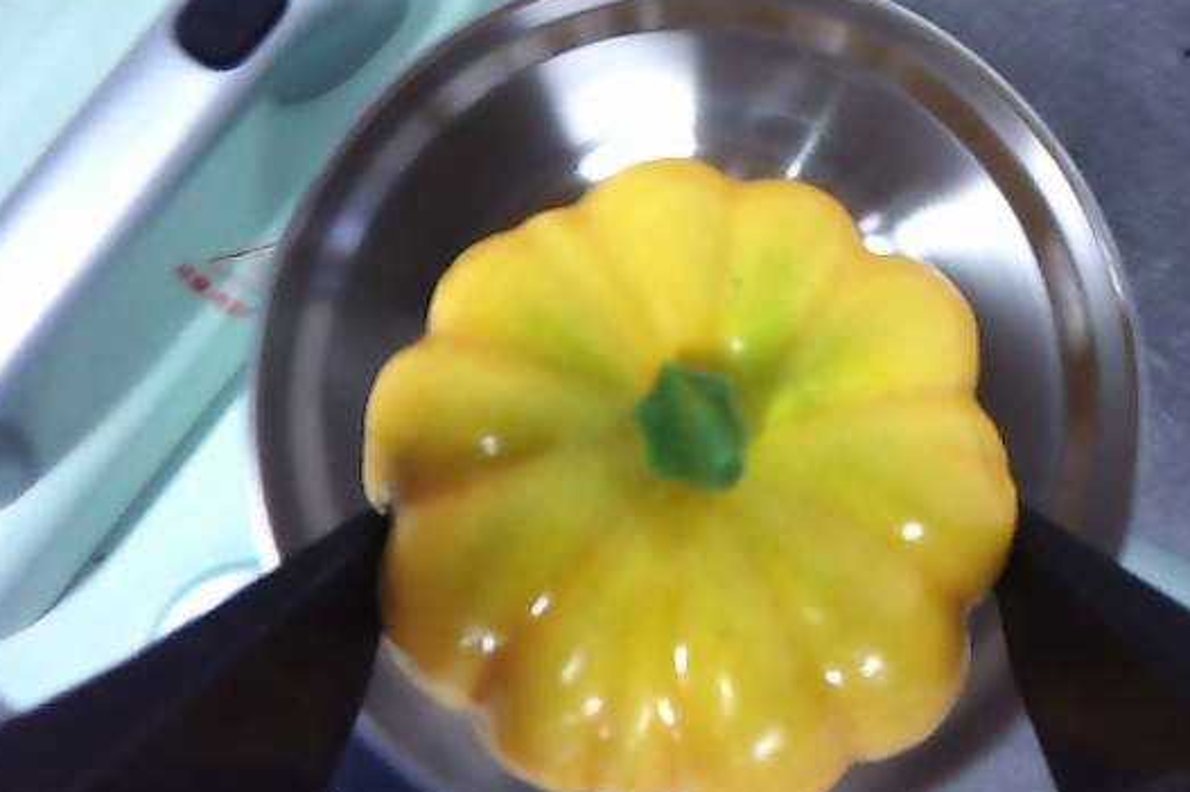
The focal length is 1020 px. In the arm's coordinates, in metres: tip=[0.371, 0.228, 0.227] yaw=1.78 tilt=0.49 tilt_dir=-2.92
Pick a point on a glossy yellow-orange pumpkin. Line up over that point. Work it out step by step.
Glossy yellow-orange pumpkin: pixel (687, 463)
Where the gripper would land: (696, 541)
Offset right in the picture ~ -0.002 m
Offset up in the picture ~ 0.011 m
Picture right, in the arm's axes = (cos(yaw), sin(yaw)) = (cos(1.78), sin(1.78)) = (-0.208, 0.978)
Picture up, in the arm's axes = (-sin(yaw), cos(yaw)) = (-0.978, -0.208)
Move = offset right * picture right + offset up * picture up = -0.002 * (-0.208, 0.978) + 0.011 * (-0.978, -0.208) = (-0.010, -0.004) m
New position = tip + move = (0.371, 0.228) + (-0.010, -0.004) = (0.361, 0.224) m
Length of the move = sqrt((-0.010)**2 + (-0.004)**2) = 0.011 m
Lined up before the move (within 0.02 m)? 0.011 < 0.02, so yes
